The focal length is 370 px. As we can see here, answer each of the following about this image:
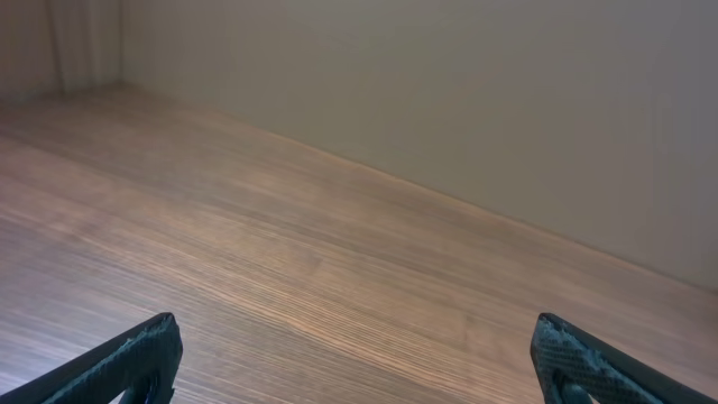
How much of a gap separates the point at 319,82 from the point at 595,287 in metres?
0.51

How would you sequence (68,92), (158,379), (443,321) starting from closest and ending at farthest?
1. (158,379)
2. (443,321)
3. (68,92)

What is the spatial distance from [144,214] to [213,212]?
6.7 centimetres

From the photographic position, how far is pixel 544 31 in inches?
19.07

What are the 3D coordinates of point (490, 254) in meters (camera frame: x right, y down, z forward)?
(0.180, 0.071, 0.501)

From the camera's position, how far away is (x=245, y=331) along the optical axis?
285 millimetres

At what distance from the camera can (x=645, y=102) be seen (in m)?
0.50

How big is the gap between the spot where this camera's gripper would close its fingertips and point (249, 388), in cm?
19.4

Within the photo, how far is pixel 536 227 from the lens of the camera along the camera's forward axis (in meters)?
0.62

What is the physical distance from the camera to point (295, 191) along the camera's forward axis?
1.612ft

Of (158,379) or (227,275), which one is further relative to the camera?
(227,275)

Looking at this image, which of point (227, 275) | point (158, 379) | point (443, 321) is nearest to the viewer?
point (158, 379)

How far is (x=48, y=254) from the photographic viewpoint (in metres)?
0.29

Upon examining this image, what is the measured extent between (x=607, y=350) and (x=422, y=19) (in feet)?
1.72

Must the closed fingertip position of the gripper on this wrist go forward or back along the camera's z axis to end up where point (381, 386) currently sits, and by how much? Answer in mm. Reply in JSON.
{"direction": "forward", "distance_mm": 184}

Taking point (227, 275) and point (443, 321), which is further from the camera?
point (443, 321)

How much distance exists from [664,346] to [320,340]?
0.43 m

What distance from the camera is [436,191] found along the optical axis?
625mm

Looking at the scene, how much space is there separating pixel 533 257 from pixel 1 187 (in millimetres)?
626

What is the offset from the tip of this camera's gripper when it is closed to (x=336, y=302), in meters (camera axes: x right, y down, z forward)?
(-0.022, 0.060, 0.246)

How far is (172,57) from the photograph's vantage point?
61.6 centimetres

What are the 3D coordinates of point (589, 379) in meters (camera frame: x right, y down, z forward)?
(0.046, 0.036, 0.073)

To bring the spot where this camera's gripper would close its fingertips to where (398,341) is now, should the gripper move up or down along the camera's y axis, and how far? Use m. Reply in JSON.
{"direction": "down", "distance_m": 0.089}

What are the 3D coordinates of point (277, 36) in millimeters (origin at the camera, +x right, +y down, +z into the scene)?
(-128, -258, 563)

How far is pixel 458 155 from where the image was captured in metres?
0.59

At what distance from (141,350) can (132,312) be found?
0.767 feet
